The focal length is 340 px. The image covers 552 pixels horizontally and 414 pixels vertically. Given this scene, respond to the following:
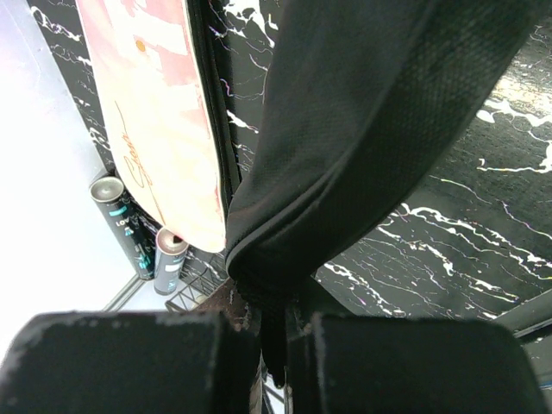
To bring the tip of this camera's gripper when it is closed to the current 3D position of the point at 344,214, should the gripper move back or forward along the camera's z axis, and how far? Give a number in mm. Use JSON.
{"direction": "back", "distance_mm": 58}

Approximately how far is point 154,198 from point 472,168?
504mm

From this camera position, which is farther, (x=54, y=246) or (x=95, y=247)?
(x=95, y=247)

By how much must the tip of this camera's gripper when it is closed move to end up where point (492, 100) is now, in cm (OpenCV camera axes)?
(14.8, -9.5, 8.0)

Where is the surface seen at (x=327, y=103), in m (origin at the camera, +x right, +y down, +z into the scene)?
(0.015, -0.034, 0.107)

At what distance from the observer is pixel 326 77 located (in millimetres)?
109

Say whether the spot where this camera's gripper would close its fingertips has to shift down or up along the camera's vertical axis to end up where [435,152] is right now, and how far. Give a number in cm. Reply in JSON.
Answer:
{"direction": "up", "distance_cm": 3.3}

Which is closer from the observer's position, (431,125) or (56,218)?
(431,125)

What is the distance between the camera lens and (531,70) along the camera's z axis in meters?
0.21

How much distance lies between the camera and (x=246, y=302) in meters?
0.09

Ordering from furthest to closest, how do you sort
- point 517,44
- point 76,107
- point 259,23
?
point 76,107 → point 259,23 → point 517,44

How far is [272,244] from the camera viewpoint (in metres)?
0.10

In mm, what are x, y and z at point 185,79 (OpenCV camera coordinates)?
(-95, -133, 342)

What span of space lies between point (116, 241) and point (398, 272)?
0.73 m

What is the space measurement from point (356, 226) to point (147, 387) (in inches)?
2.79

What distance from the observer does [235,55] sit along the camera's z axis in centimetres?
32.1

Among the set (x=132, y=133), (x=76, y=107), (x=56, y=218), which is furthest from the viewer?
(x=56, y=218)

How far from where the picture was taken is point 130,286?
101.1 centimetres

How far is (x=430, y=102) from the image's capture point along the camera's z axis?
0.08 m

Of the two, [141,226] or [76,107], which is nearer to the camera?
[76,107]

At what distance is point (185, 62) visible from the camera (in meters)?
0.32

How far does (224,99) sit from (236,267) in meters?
0.30

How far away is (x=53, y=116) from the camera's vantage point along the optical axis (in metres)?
0.56

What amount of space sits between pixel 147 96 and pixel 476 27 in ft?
1.29

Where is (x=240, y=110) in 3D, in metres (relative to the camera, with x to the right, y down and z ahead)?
(-0.043, -0.109, 0.369)

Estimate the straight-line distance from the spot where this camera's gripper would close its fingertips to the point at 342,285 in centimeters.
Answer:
39.1

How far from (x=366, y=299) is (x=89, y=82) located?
0.53m
